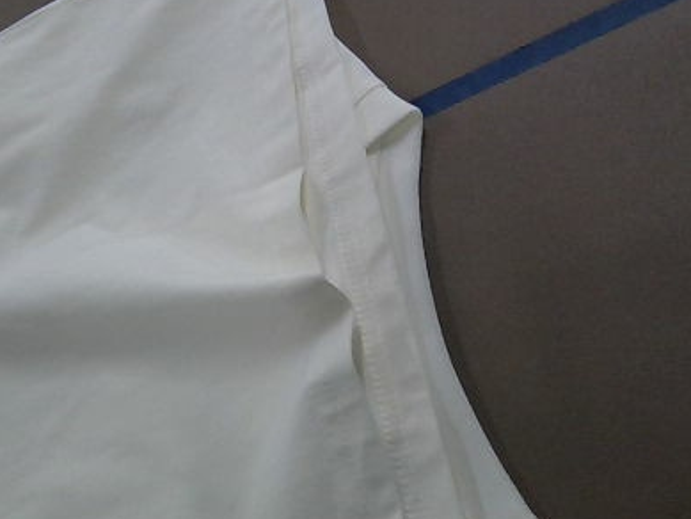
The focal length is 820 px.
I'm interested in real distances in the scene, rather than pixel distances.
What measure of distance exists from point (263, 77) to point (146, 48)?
77 millimetres

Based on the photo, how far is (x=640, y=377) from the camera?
0.251 meters

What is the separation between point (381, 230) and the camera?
302 mm

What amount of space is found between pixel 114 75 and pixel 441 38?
167mm

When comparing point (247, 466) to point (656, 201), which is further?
point (247, 466)

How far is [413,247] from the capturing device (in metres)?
0.298

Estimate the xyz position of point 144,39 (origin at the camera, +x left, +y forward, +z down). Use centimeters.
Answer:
(9.6, 39.7, -10.5)

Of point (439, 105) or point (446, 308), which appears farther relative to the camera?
point (439, 105)

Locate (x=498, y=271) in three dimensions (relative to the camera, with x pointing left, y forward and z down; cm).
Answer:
(-5.2, 28.2, 0.4)

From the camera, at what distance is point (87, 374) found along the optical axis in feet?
1.129

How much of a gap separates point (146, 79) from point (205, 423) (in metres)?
0.170

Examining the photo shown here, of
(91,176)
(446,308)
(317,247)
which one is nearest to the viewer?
(446,308)

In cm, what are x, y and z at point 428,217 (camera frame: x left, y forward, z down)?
(-3.0, 30.0, -1.5)

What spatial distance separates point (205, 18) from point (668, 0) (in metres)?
0.201

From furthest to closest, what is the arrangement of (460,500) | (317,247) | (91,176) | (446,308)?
1. (91,176)
2. (317,247)
3. (446,308)
4. (460,500)

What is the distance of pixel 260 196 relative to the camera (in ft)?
1.085

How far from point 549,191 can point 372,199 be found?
0.065 meters

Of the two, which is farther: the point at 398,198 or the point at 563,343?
the point at 398,198

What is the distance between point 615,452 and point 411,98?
151 mm

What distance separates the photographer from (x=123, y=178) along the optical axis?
1.225ft

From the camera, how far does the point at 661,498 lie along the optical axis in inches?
9.39

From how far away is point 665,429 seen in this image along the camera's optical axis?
0.243m

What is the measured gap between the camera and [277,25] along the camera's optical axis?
14.00 inches
